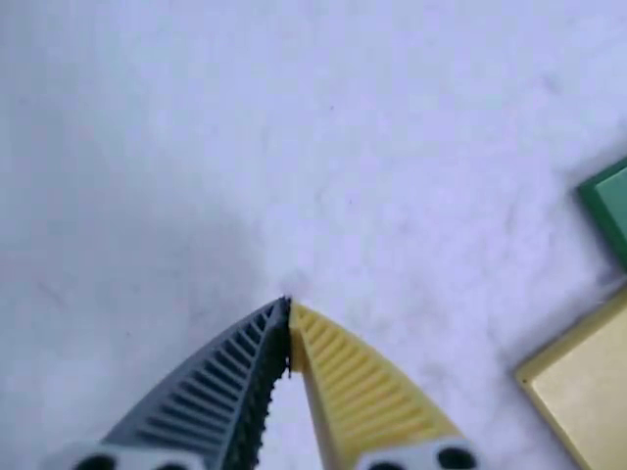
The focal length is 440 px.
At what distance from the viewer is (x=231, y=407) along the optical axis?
0.09m

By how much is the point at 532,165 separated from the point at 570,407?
0.09 m

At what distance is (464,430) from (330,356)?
80 mm

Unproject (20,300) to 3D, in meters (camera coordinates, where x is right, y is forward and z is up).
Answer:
(-0.099, 0.150, -0.022)

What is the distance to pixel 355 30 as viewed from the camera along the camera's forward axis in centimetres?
15.2

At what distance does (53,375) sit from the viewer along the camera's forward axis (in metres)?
0.15

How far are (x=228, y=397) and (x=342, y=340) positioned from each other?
30mm

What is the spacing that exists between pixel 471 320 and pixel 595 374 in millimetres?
47

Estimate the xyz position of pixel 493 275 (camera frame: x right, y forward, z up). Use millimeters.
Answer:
(62, 153, -14)

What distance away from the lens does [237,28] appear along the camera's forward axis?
15.1 cm

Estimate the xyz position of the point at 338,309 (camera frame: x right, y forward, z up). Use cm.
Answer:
(0.9, 15.2, -2.6)

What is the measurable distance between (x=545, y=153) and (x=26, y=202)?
0.582ft

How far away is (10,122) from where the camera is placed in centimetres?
15.0

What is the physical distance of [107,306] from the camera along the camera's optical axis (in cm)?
15.0

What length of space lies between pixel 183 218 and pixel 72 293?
4.5cm

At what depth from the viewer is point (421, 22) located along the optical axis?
152mm

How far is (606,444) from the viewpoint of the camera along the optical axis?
0.503 feet

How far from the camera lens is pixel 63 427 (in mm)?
150
